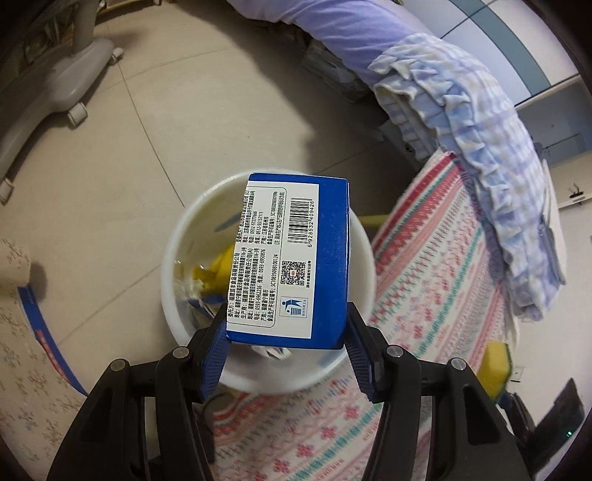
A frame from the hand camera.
[request] For a robot that picked up the blue carton @ (x=292, y=259), which way would it carry it to reach the white trash bin @ (x=177, y=236), left or right in the frame?
[reply] Left
[request] Is the yellow packet farther from the camera or closer to it than the blue carton @ (x=292, y=259)?
[reply] Farther
[request] From where the camera sits, is the white trash bin @ (x=177, y=236) closer or farther than the blue carton @ (x=292, y=259)?
[reply] Farther
[request] Does the blue carton @ (x=292, y=259) have a width above 69 mm? (Y/N)
[reply] N
